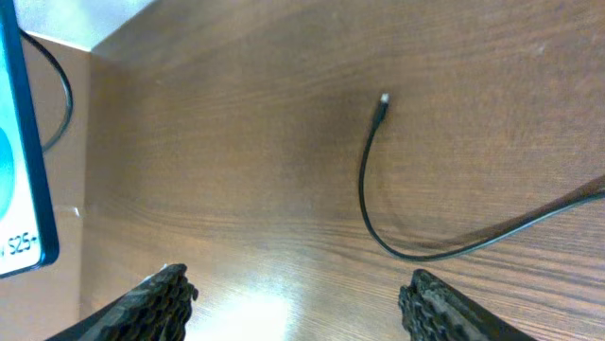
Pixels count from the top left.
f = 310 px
1. Is the phone at (28, 227) to the gripper's left or to its right?
Left
2. How much does the wrist need to advance for the fingertips to be even with the phone at (28, 227)?
About 54 mm
